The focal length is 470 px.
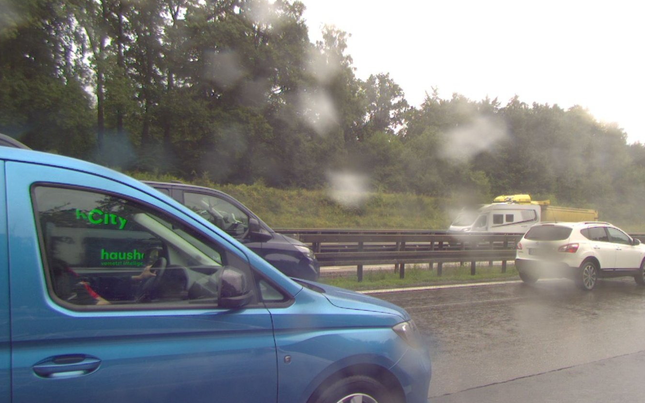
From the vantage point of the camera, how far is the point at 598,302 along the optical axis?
11.2 m

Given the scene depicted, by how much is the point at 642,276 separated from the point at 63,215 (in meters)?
13.9

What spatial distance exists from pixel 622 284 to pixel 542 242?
7.86ft

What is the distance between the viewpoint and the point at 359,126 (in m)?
63.0

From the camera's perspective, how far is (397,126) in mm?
71861

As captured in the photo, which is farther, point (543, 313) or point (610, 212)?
point (610, 212)

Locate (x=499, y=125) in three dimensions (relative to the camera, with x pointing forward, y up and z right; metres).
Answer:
(75.50, 11.67, 28.33)

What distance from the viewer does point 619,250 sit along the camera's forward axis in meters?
11.8

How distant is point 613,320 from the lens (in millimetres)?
11504

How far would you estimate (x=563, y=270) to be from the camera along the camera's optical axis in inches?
423

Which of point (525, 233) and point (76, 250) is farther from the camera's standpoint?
point (525, 233)

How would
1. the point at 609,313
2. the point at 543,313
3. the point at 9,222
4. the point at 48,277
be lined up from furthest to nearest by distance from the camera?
1. the point at 609,313
2. the point at 543,313
3. the point at 48,277
4. the point at 9,222

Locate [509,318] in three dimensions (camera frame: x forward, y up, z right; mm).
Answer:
(11445, -2761, 4603)

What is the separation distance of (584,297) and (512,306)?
1594mm

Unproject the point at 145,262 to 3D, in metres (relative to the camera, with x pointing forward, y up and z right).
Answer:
(2.16, -0.27, -0.80)

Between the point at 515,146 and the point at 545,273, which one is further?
the point at 515,146

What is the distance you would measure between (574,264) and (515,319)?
1.83m

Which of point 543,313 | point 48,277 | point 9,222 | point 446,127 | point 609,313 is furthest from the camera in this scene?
point 446,127

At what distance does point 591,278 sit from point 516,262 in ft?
6.76

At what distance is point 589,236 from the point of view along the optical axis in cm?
1132

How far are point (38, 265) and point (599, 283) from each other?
1215cm

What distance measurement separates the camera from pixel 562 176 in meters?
78.7

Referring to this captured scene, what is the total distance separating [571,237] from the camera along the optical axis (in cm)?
1097
